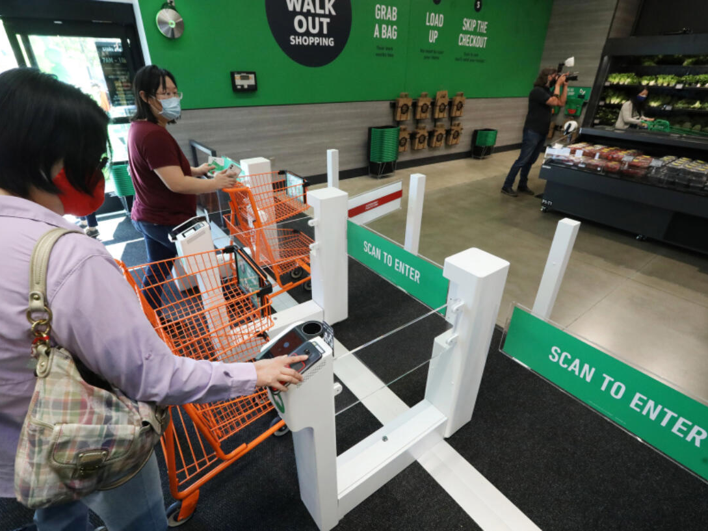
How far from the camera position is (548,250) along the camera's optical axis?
4.16m

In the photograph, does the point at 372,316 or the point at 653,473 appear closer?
the point at 653,473

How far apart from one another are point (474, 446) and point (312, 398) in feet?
4.11

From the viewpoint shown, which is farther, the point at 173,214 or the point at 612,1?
the point at 612,1

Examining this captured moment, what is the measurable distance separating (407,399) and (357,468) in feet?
2.21

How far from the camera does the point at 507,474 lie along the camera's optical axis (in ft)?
5.92

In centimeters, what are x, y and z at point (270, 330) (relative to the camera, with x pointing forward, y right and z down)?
(227, -53, 41)

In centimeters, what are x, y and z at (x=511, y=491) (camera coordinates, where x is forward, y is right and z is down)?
(173, 76, 109)

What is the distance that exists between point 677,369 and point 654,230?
2.47 meters

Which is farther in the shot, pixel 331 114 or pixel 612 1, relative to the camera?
pixel 612 1

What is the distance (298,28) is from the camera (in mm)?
4961

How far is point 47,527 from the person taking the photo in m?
1.09

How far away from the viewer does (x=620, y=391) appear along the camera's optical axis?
1.17 m

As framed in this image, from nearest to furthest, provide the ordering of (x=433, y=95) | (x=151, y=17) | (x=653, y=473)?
(x=653, y=473), (x=151, y=17), (x=433, y=95)

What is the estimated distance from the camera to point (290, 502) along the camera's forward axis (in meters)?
1.69

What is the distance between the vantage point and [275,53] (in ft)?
16.2

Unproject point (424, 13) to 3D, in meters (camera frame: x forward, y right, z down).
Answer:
(6.12, 1.21, -4.29)

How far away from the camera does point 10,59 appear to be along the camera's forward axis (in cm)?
380

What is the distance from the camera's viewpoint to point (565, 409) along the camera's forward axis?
2.18 m

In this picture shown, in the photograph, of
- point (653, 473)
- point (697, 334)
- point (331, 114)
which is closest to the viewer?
point (653, 473)

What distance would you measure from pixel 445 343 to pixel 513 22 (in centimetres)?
857

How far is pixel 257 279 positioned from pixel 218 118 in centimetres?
396

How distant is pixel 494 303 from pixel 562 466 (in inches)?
39.7
